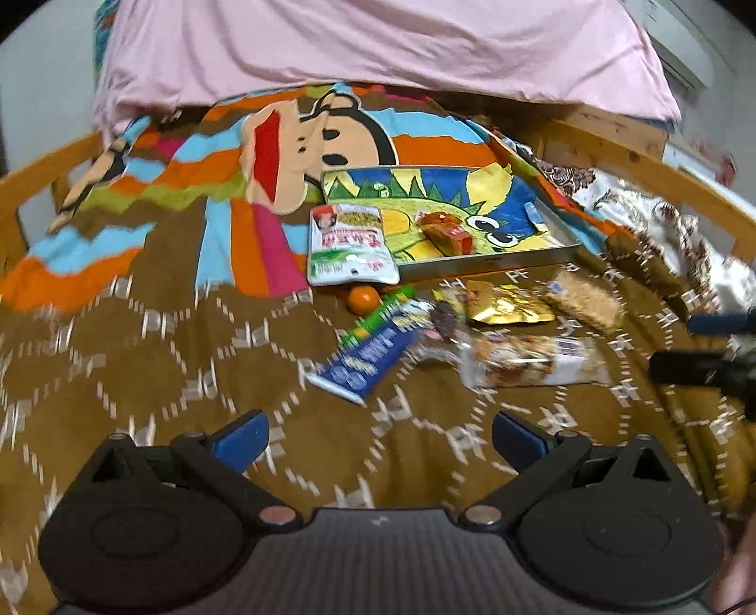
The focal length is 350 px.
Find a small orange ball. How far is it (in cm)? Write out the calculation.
Location: (362, 299)
Edge pixels: (346, 301), (381, 301)
Apparent size = 381 - 346 = 35 px
True size: about 3.7 cm
Distance from the camera = focal length * true size / apparent size = 350 * 3.7 / 35 = 37.0 cm
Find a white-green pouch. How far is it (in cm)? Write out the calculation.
Location: (349, 243)
Edge pixels: (309, 245), (386, 243)
Apparent size = sqrt((386 - 309)^2 + (245 - 243)^2) = 77 px
True size: about 8.8 cm
Distance from the camera = focal length * true size / apparent size = 350 * 8.8 / 77 = 40.0 cm
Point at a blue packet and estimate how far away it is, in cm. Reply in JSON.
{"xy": [369, 362], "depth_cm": 27.8}
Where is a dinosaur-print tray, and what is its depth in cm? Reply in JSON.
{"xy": [534, 261], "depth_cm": 44.3}
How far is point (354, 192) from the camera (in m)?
0.534
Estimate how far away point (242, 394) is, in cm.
22.6
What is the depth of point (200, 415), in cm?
20.8
